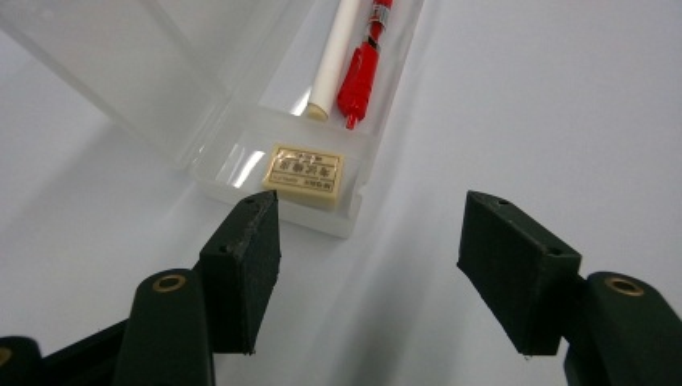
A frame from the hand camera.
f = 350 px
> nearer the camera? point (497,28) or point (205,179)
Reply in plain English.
Closer: point (205,179)
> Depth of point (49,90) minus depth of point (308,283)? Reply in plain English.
It's 4.3 cm deeper.
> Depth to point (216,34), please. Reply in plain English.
About 21.0 cm.
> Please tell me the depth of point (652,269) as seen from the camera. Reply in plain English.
Looks like 15.0 cm.
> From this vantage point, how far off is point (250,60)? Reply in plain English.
I'd say 20.1 cm.
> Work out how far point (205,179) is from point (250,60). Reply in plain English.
Looks like 8.4 cm.
